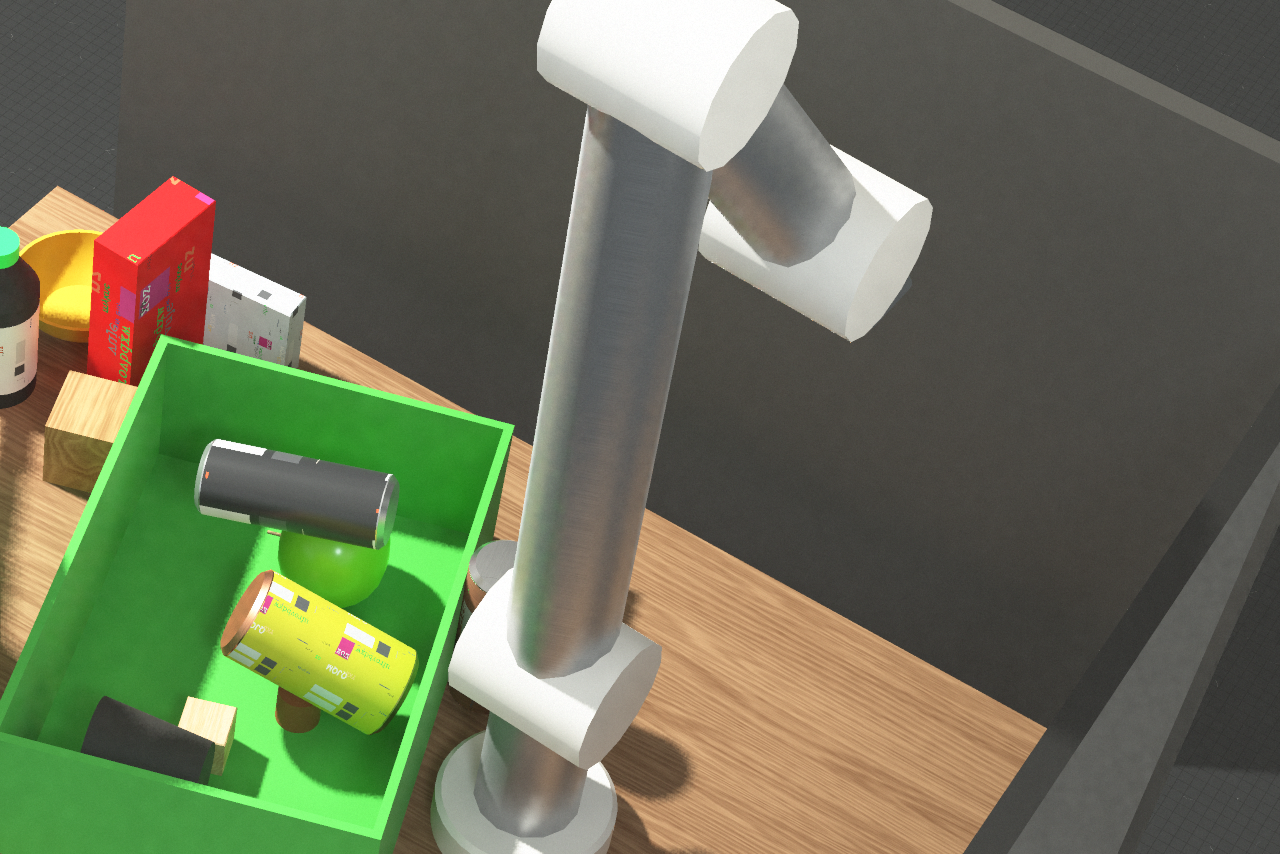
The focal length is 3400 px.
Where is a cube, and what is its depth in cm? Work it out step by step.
Position in the image: (83, 429)
Edge pixels: (57, 483), (103, 379)
Apparent size = √((103 − 57)² + (483 − 379)²) = 114 px
Actual size ≈ 8.2 cm
Distance = focal length × actual size ÷ apparent size = 3400 × 8.2 ÷ 114 = 244.6 cm
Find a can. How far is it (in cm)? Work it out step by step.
Position in the image: (296, 494)
Edge pixels: (197, 474), (395, 514)
Apparent size = √((395 − 197)² + (514 − 474)²) = 202 px
Actual size ≈ 13.8 cm
Distance = focal length × actual size ÷ apparent size = 3400 × 13.8 ÷ 202 = 232.3 cm
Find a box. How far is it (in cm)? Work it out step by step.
Position in the image: (150, 280)
Edge pixels: (140, 381), (158, 188)
Apparent size = √((158 − 140)² + (381 − 188)²) = 194 px
Actual size ≈ 14.6 cm
Distance = focal length × actual size ÷ apparent size = 3400 × 14.6 ÷ 194 = 255.9 cm
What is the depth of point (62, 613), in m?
2.28
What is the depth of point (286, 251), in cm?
273.6
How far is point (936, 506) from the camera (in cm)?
252.3
